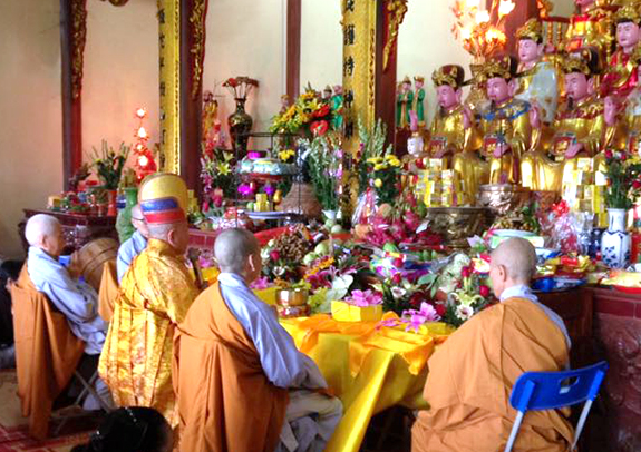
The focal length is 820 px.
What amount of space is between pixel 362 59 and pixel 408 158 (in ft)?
3.15

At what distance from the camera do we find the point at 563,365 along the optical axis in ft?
9.37

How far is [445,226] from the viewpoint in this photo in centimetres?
527

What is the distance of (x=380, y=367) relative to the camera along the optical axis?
3.26 meters

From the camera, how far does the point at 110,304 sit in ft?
13.5

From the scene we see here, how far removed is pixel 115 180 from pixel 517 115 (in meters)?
4.80

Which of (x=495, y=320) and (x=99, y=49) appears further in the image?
(x=99, y=49)

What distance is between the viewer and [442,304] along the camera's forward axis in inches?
145

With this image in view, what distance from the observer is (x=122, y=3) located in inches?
407

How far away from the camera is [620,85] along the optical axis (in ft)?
23.6

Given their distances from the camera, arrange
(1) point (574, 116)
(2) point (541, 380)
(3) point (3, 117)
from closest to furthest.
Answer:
(2) point (541, 380), (1) point (574, 116), (3) point (3, 117)

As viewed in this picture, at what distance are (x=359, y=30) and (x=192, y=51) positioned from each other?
2.99 m

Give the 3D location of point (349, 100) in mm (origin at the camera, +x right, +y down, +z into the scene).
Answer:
(257, -1102, 7300)

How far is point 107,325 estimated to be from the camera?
440 cm

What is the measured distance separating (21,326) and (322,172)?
8.64 feet

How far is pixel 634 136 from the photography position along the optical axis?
6.23m

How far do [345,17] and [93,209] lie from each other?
376 cm

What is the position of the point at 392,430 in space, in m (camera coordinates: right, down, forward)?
(0.39, 1.10, 4.38)

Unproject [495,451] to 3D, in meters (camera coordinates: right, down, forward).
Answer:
(0.60, 0.77, 2.77)

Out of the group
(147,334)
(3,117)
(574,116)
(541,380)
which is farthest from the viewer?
(3,117)

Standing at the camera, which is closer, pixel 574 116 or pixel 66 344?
pixel 66 344

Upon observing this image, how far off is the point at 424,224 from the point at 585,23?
4.19m

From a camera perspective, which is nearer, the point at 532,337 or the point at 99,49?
the point at 532,337
